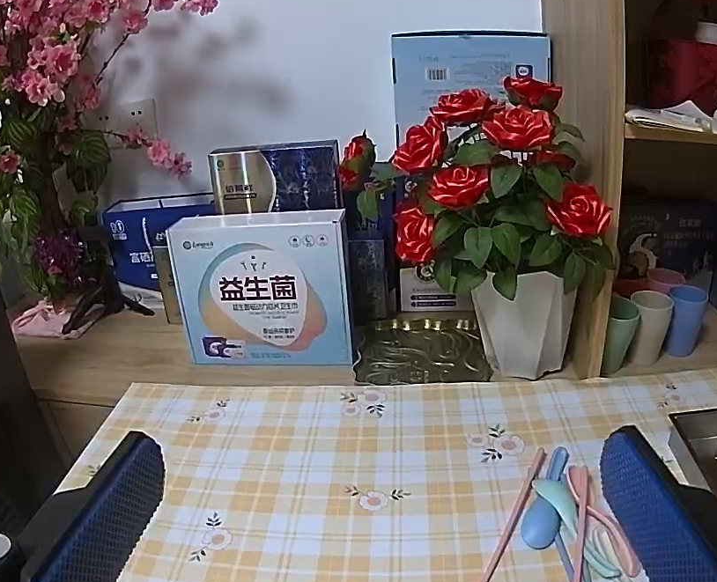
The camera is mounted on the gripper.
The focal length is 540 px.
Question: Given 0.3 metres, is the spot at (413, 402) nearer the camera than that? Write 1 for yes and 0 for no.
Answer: 0

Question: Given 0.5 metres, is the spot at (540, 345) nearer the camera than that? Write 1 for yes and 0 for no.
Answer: 0

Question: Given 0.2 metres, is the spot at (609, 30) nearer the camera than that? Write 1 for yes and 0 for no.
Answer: 0

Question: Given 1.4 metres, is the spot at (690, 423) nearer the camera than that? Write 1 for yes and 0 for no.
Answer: 1

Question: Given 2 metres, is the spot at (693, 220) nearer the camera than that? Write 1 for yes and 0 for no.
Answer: 1

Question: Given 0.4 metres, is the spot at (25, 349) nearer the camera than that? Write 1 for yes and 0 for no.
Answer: 0

